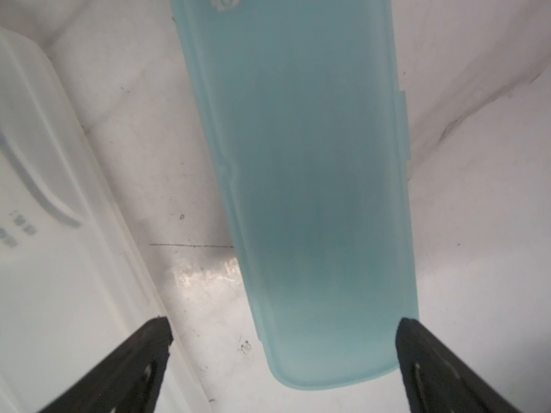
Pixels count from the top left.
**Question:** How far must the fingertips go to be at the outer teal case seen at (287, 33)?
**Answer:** 10.9 cm

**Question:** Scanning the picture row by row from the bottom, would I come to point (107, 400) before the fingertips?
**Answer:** yes

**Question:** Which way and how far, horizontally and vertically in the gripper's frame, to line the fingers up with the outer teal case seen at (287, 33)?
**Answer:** left: 0.1 cm; up: 9.6 cm

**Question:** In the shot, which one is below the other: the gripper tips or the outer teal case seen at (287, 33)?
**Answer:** the gripper tips

